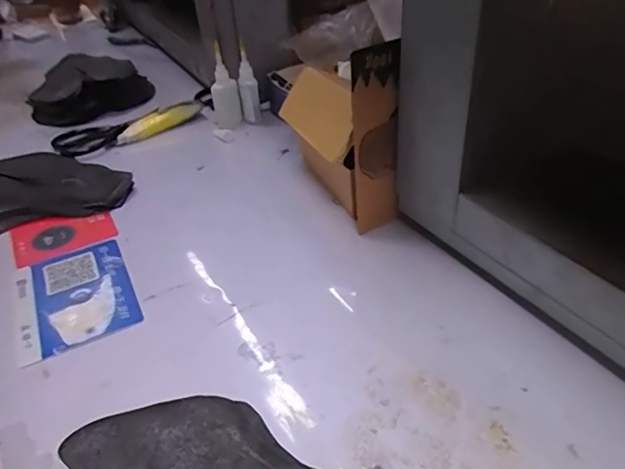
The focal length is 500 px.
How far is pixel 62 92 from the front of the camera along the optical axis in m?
1.006

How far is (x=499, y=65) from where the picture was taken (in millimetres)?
432

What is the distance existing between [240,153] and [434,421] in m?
0.534

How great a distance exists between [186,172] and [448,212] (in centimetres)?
42.3

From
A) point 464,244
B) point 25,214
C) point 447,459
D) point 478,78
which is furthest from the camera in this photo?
point 25,214

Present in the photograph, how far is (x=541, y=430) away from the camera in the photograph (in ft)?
1.284

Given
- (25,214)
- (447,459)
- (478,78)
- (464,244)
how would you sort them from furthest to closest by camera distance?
(25,214) → (464,244) → (478,78) → (447,459)

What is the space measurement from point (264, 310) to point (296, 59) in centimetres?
52.4

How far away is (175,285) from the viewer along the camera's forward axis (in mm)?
558

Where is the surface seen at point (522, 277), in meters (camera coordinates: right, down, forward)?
(0.193, 0.040, 0.460)

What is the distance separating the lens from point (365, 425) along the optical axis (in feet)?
1.334

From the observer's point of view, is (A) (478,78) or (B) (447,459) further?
(A) (478,78)

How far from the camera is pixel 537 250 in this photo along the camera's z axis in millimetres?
451

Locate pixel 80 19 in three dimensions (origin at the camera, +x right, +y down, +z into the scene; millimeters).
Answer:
(-736, -683, 1586)

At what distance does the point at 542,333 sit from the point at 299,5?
64.5 cm

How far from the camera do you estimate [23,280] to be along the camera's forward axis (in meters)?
0.580

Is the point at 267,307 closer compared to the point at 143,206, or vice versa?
the point at 267,307

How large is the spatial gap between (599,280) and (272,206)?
39.4 cm

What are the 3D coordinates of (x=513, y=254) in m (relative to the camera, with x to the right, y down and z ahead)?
(0.187, 0.018, 0.465)

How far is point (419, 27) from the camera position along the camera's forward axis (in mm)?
473

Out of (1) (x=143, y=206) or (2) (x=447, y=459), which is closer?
(2) (x=447, y=459)

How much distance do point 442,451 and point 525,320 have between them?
181 millimetres

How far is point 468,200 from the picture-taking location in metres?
0.496
